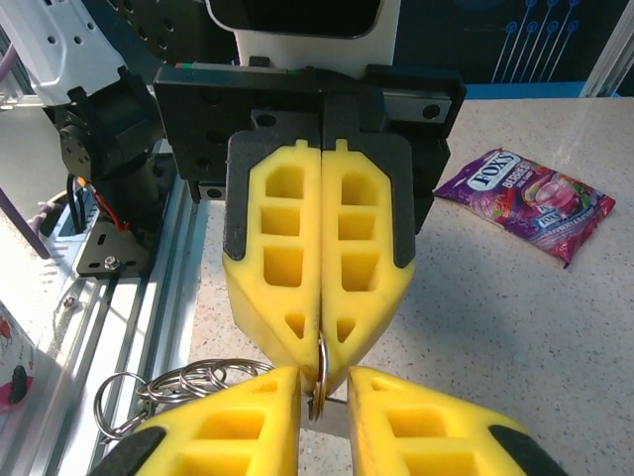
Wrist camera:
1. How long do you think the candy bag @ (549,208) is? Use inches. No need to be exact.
6 inches.
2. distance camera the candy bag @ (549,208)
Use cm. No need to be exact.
42 centimetres.
